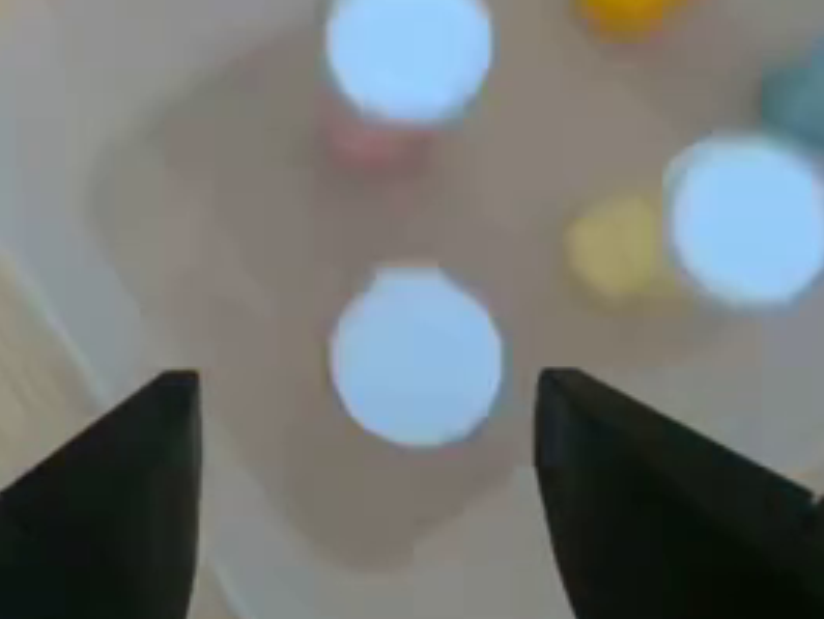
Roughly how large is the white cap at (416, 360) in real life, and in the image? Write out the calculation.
True size ~ 2.7 cm
Edges: (416, 269), (416, 446)
Size in pixels = 446 - 269 = 177 px
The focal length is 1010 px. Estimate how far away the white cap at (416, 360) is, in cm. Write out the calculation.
Depth = focal length * true size / size in pixels = 1010 * 2.7 / 177 = 15.4 cm
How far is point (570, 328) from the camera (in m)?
0.213
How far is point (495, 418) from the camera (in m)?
0.211
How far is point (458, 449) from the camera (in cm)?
21.0
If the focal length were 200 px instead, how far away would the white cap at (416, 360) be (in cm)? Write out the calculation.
Depth = focal length * true size / size in pixels = 200 * 2.7 / 177 = 3.1 cm
